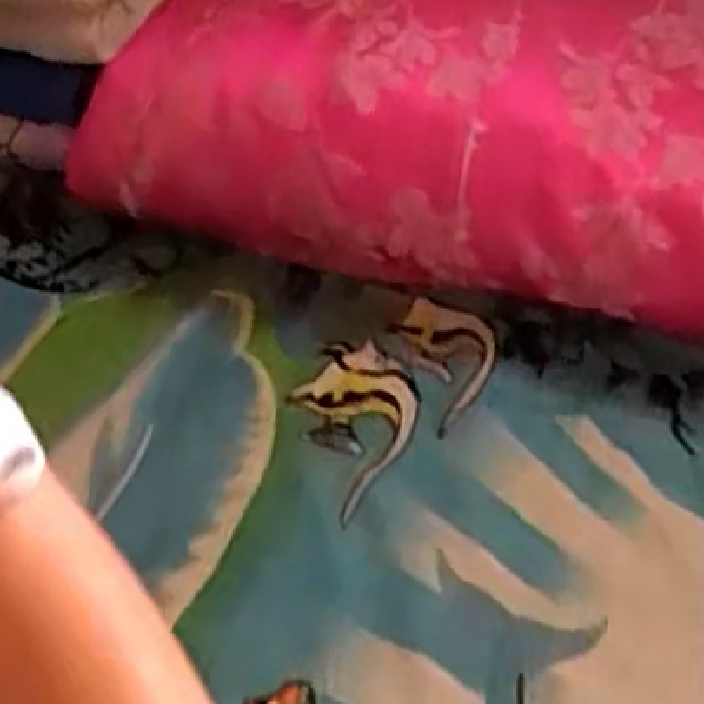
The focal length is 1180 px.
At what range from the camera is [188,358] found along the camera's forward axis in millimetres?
806

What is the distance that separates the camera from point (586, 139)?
778mm

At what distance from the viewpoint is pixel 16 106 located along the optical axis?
897mm

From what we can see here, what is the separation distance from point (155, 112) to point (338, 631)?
1.263ft

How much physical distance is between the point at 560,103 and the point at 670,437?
0.228 m

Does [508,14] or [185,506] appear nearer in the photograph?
[185,506]

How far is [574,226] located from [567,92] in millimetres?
109

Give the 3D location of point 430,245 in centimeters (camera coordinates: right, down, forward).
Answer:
(5.2, -7.1, 78.9)

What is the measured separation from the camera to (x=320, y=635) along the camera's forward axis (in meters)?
0.662

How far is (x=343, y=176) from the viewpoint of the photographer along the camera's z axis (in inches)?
31.03

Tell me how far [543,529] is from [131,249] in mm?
376

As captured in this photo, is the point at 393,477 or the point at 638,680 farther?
the point at 393,477

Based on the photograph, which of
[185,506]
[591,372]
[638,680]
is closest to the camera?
[638,680]

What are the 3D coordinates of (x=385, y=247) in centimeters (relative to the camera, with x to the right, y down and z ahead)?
(2.2, -7.1, 80.2)

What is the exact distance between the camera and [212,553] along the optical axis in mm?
710

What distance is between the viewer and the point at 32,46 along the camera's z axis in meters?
0.859

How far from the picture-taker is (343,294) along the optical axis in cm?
84.0

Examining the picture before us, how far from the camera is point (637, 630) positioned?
67.2 cm

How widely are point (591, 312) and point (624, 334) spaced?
27 mm

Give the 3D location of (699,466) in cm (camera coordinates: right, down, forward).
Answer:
(20.6, 6.6, 73.8)

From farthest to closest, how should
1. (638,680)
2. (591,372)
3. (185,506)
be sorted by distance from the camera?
(591,372) → (185,506) → (638,680)

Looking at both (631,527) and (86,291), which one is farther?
(86,291)

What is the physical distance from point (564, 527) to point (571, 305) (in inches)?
6.10
